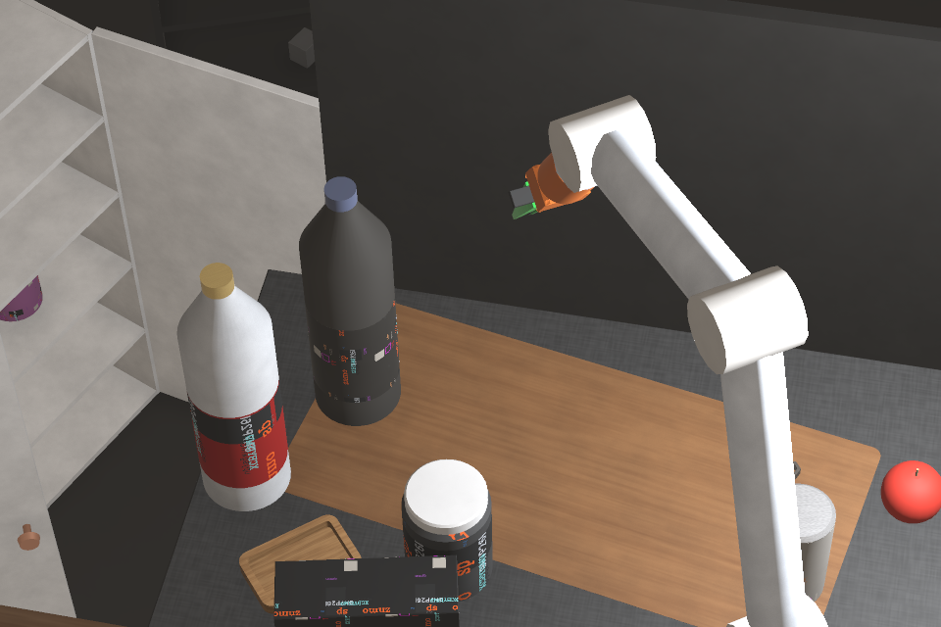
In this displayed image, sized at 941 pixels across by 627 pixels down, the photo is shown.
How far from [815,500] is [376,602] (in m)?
0.415

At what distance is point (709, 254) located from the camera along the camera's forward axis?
2.010 meters

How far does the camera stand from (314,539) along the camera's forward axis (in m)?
2.385

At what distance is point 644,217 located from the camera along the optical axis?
207.6 centimetres

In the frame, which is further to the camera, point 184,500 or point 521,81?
point 184,500

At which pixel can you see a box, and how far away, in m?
(368,593), 2.240 m

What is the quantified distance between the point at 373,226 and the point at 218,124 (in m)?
0.810

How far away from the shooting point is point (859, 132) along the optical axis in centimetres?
264.0

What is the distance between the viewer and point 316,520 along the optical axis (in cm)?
238.6

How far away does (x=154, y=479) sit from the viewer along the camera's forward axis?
11.513 ft

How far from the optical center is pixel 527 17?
260.9 cm

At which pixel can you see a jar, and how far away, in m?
[450,520], 2.243 m

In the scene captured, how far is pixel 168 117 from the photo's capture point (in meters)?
3.092

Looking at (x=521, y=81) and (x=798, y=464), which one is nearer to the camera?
(x=798, y=464)

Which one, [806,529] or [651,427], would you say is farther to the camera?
[651,427]

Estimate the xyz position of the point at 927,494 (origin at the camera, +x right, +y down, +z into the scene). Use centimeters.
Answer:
(43.9, 17.4, 234.9)

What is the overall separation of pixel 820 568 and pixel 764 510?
253 millimetres

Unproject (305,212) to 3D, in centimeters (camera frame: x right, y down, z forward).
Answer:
(-21.0, -12.9, 311.6)

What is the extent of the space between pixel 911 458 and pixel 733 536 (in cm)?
20.5
